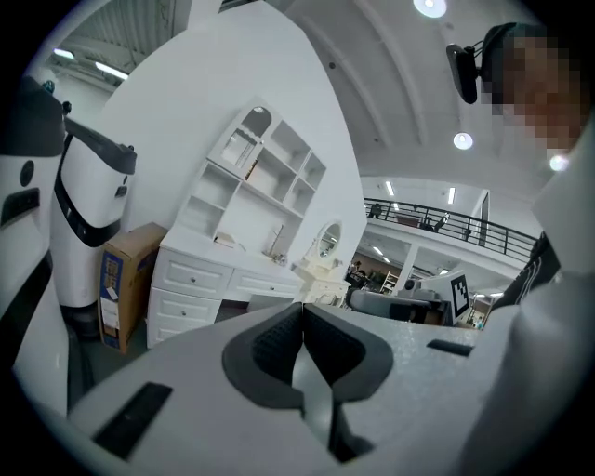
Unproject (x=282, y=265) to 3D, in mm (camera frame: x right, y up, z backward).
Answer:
(-160, -275, -1300)

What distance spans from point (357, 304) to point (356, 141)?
6.346 meters

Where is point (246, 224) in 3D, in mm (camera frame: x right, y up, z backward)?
(-508, 116, -1309)

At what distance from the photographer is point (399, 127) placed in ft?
10.971

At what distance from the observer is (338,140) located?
1.796 meters

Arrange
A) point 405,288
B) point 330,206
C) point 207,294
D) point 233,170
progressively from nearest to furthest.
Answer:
point 405,288, point 207,294, point 233,170, point 330,206

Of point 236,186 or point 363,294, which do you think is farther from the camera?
point 236,186

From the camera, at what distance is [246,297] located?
1.499m

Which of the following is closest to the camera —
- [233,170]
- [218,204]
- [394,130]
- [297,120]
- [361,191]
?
[233,170]

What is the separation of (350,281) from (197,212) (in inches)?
124.29

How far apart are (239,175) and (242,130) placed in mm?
337

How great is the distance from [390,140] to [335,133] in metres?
4.070

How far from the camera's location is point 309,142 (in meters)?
1.495

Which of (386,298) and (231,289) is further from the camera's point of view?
(231,289)

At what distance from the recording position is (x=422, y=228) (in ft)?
11.865

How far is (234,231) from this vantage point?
4.083ft

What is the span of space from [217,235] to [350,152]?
228.7 cm

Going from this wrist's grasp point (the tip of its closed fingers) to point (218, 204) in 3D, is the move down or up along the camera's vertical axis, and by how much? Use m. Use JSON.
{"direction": "up", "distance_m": 0.327}

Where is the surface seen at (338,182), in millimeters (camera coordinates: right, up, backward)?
(605, 820, -2014)

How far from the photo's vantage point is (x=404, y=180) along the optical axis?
491.5 cm

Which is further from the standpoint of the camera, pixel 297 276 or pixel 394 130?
pixel 394 130

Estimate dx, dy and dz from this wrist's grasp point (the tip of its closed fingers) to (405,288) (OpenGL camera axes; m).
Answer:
(0.171, -0.034, -0.084)

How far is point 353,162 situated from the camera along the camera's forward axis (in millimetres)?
2150

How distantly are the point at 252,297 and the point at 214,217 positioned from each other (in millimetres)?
1002

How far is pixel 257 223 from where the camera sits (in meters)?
1.377

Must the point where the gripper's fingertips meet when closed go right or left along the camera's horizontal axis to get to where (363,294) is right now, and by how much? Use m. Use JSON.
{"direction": "right", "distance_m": 0.067}

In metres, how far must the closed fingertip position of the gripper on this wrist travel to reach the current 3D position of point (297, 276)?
1.099
